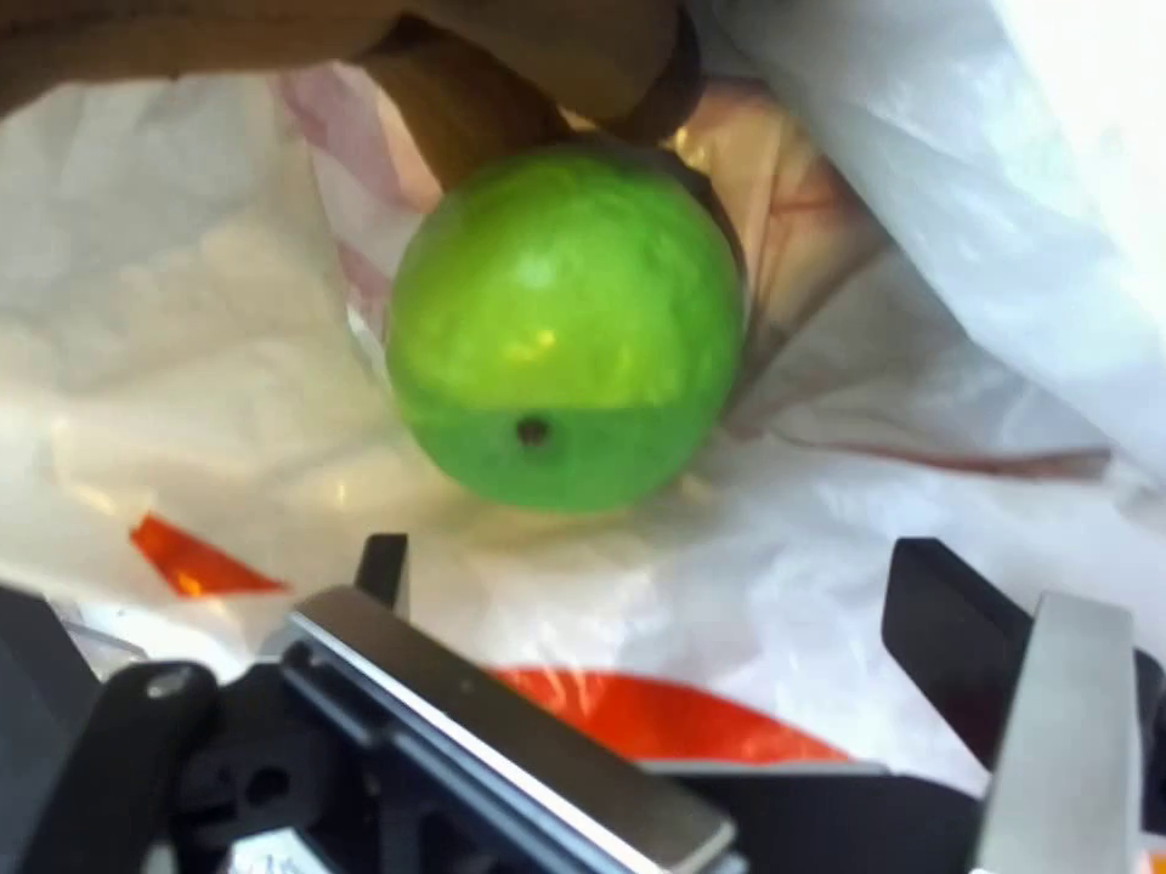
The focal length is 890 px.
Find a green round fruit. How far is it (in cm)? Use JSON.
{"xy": [567, 293], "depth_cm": 16.3}
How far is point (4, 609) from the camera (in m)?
0.946
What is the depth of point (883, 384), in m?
0.188
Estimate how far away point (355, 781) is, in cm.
11.3
